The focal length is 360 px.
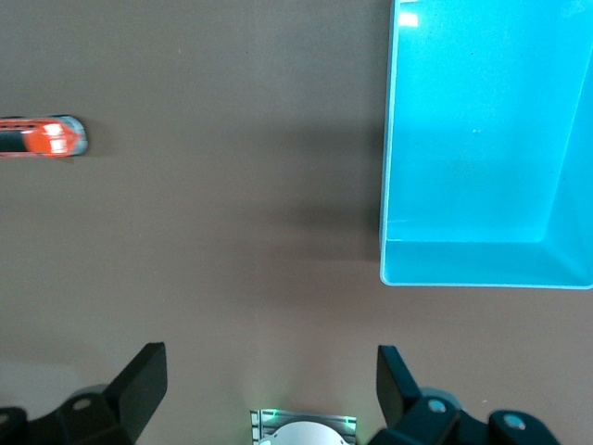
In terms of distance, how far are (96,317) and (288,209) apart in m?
0.395

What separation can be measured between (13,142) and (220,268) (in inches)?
12.22

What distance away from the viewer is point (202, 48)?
43.3 cm

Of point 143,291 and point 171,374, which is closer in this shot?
point 143,291

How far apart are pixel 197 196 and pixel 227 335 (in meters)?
0.243

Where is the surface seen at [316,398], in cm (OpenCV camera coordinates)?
(3.1, 30.9, 63.2)

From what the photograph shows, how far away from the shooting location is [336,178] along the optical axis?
1.566 feet

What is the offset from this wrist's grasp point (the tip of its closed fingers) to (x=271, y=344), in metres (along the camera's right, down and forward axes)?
(-0.036, 0.141, 0.432)

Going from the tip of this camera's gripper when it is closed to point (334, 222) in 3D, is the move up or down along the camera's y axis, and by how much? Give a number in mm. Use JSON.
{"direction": "up", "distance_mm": 62}

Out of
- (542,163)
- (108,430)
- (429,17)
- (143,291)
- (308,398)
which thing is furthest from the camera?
(308,398)

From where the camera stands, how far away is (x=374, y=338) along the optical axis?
0.571 m

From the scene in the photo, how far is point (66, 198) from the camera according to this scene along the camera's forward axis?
530 mm

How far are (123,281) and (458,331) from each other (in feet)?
1.754

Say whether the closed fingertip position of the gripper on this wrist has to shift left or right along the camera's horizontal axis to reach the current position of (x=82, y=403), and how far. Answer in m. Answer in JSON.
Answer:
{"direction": "left", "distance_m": 0.053}

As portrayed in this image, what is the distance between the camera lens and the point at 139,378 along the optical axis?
12.4 centimetres

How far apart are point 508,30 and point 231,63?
0.319 m

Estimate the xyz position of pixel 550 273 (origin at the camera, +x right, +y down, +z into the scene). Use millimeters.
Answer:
(295, 58, 416)

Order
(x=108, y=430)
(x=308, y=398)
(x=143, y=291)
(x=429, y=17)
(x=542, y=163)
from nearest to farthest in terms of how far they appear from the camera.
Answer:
(x=108, y=430) → (x=429, y=17) → (x=542, y=163) → (x=143, y=291) → (x=308, y=398)

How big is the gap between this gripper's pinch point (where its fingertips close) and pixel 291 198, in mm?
344

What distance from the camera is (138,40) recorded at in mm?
436

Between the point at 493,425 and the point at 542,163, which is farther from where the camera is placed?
the point at 542,163

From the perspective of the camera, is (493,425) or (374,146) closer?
(493,425)

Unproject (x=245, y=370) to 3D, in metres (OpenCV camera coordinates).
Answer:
(-0.094, 0.255, 0.623)

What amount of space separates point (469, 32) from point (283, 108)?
22.8cm

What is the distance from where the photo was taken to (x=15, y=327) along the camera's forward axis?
0.639m

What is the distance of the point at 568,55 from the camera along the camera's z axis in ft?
1.304

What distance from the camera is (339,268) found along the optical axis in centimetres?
52.9
